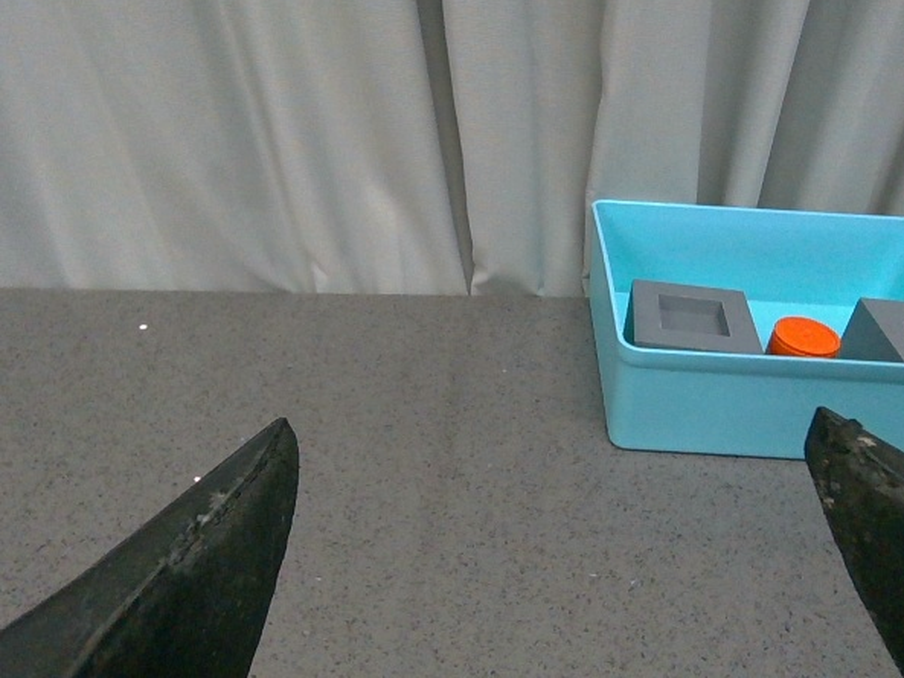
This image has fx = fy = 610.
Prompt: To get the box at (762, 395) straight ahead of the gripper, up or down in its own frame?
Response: Down.

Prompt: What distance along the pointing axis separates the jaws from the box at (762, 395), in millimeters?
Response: Roughly 252 mm.

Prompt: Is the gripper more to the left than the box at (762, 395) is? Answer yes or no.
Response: Yes.

